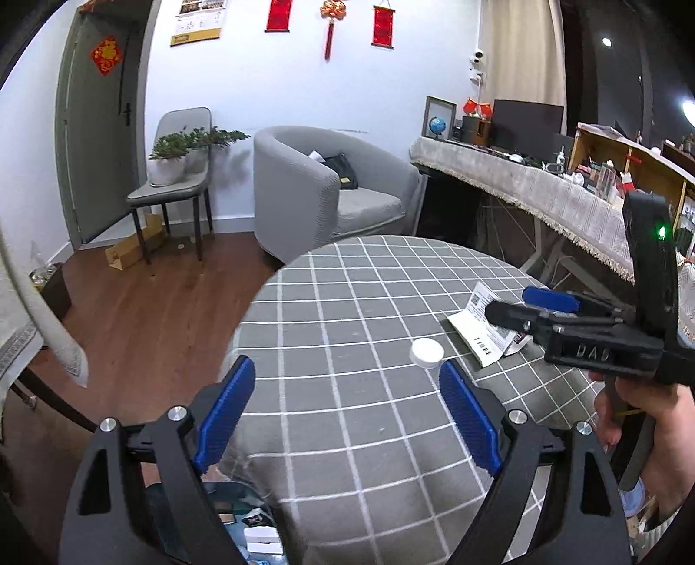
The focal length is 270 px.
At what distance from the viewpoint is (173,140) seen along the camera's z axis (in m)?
0.90

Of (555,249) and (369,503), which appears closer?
(369,503)

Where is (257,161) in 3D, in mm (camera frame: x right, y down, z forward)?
(-383, -549, 1027)

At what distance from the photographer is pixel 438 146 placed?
1340 millimetres

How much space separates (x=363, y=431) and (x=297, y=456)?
0.05 meters

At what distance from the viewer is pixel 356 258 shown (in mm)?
374

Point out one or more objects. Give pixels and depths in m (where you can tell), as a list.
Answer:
- blue trash bin [243,530]
- long cluttered counter [543,187]: 0.745 m
- lid [427,353]: 0.225 m

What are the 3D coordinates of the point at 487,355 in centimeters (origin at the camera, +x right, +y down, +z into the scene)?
(14.3, 6.8, 23.5)

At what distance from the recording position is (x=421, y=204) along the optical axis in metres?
1.55

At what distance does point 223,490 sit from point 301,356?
33.5cm

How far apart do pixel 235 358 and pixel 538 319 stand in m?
0.23

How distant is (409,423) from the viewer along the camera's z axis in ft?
0.58

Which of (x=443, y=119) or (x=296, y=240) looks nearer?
(x=296, y=240)

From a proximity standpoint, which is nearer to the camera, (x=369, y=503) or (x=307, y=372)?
(x=369, y=503)

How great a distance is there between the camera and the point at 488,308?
0.17 meters

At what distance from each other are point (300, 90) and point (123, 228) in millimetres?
1765

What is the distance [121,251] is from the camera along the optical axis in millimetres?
1202

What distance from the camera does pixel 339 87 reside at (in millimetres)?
1256
